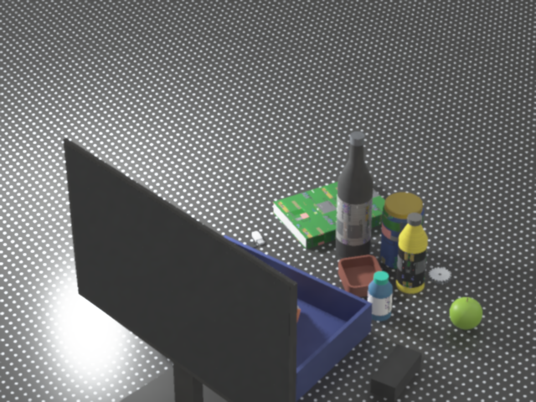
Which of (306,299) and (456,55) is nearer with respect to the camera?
(306,299)

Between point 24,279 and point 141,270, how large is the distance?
0.55 meters

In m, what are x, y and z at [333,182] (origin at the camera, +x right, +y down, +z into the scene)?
(0.154, -0.044, 3.563)

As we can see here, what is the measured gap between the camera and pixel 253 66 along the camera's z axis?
398.6 centimetres

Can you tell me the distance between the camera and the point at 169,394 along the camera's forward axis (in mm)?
2969

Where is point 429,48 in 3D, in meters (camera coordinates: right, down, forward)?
(0.429, -0.407, 4.062)

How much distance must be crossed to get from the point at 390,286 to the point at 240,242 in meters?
0.34

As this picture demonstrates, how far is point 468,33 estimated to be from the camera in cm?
412.7

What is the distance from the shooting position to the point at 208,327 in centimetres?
271.6

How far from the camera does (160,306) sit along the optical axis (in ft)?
9.21

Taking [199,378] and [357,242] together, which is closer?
[199,378]

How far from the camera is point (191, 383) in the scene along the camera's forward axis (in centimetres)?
286.6

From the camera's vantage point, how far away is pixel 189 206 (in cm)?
348.6

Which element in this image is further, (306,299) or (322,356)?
(306,299)

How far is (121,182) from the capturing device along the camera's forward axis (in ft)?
8.93

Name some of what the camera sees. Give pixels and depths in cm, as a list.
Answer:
- tray (358,274): 328.0 cm

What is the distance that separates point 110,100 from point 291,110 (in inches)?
18.15

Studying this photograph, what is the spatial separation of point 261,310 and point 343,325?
19.67 inches
